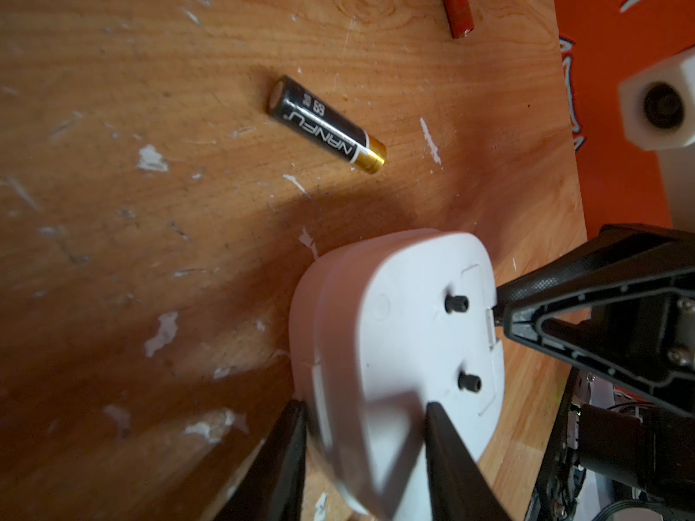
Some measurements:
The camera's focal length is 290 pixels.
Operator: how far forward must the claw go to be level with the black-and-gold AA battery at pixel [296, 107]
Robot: 1.8 in along the approach axis.
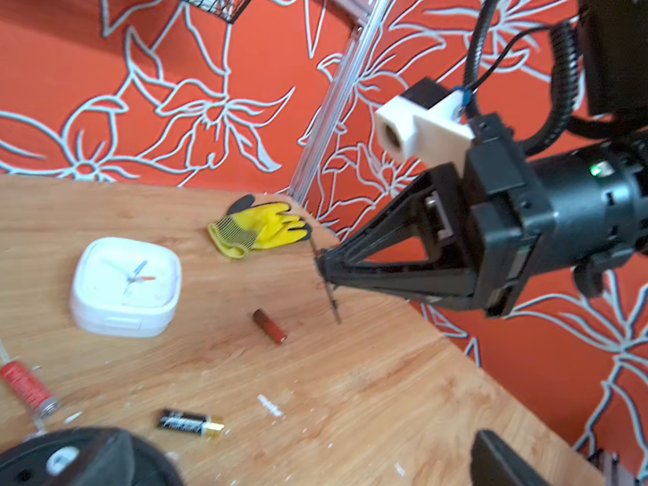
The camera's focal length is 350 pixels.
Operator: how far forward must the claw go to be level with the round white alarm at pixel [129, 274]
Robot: 9.4 in along the approach axis.
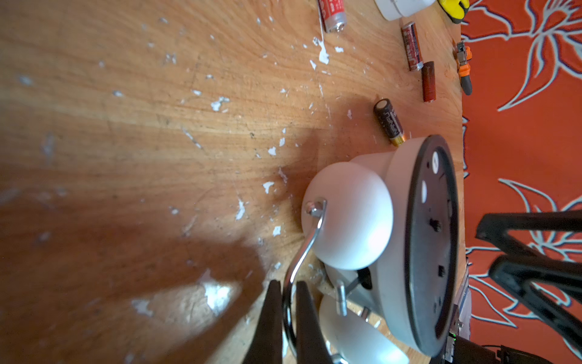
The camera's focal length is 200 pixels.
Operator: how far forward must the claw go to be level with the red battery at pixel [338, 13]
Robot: 3.7 in along the approach axis.
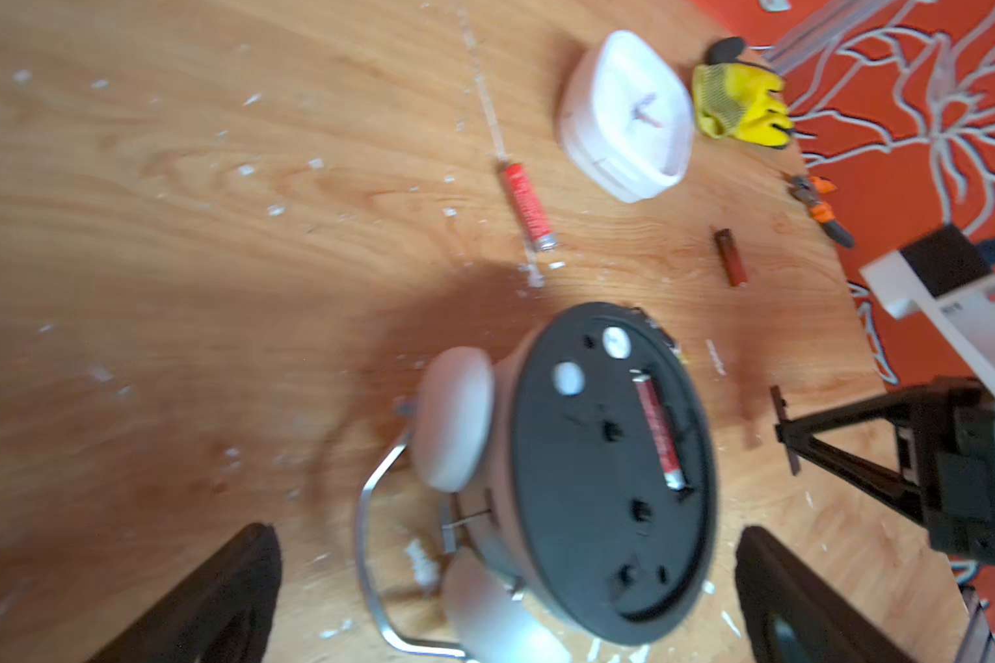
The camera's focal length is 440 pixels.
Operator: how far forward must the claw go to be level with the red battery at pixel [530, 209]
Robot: 7.0 in along the approach axis.
